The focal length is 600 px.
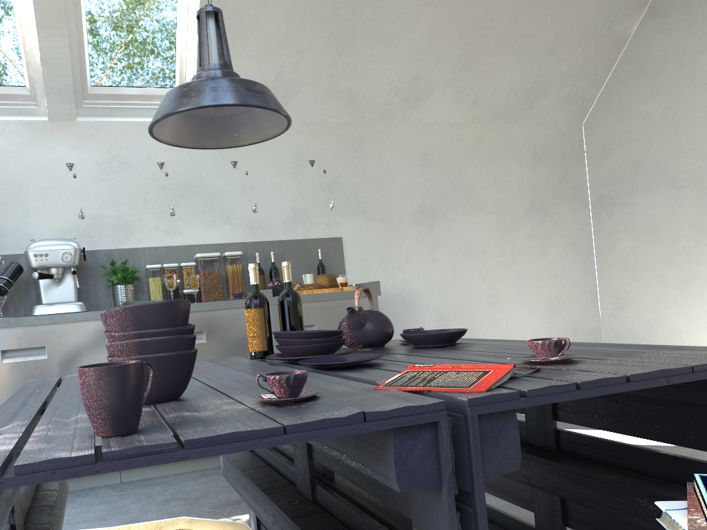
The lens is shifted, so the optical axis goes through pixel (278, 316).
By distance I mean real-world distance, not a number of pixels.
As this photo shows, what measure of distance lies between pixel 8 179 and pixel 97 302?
3.18ft

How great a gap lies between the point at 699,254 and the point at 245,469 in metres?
4.12

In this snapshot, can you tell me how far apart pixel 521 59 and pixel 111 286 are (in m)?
3.57

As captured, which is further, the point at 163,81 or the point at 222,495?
the point at 163,81

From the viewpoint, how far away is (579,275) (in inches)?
208

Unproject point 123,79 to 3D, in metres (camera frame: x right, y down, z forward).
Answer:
(-1.05, -1.63, 4.14)

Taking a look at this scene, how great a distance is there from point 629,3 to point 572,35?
1.51 ft

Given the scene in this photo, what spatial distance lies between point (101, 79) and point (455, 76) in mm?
2622

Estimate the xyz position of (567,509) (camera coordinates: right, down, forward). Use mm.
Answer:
(885, 596, 1862)

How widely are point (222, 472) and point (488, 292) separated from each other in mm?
3407

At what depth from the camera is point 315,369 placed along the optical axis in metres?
1.67

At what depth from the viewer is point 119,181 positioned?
13.7 feet

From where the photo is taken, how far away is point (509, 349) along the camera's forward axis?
5.79 feet

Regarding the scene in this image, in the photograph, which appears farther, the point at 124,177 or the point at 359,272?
the point at 359,272

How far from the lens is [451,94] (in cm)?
474

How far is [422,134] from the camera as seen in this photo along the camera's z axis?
4.86 metres

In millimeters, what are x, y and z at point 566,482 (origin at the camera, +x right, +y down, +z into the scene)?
(815, 472, 1722)

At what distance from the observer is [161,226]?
4238 mm

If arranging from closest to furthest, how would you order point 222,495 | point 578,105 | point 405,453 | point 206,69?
point 405,453 < point 206,69 < point 222,495 < point 578,105

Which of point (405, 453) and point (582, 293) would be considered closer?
point (405, 453)

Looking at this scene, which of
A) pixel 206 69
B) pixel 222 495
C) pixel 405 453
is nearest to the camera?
pixel 405 453

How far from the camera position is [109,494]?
3.44 m

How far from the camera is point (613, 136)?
5040mm
